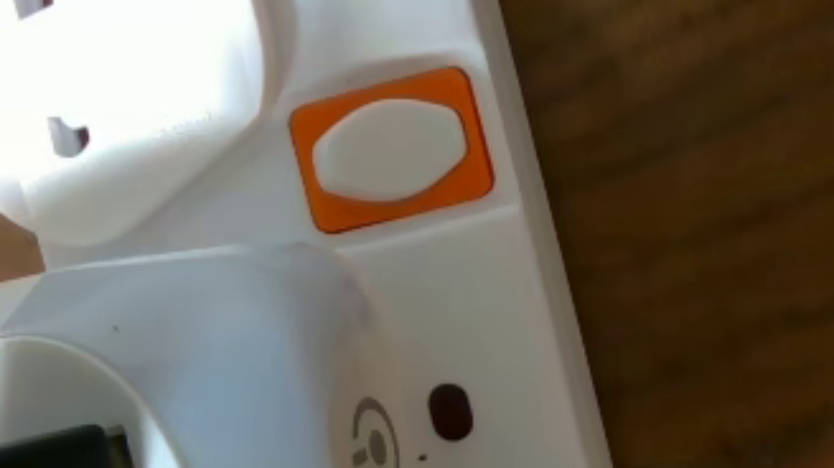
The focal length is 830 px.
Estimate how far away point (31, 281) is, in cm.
8.1
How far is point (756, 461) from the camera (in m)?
0.11
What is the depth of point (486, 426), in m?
0.10
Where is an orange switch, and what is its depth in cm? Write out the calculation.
Position in the image: (387, 138)
Edges: (300, 173), (483, 128)
Size in the image = √((483 − 300)² + (173 − 128)²) = 188 px
True size ≈ 2.2 cm
Depth = focal length × true size ÷ size in the image = 830 × 2.2 ÷ 188 = 9.7 cm
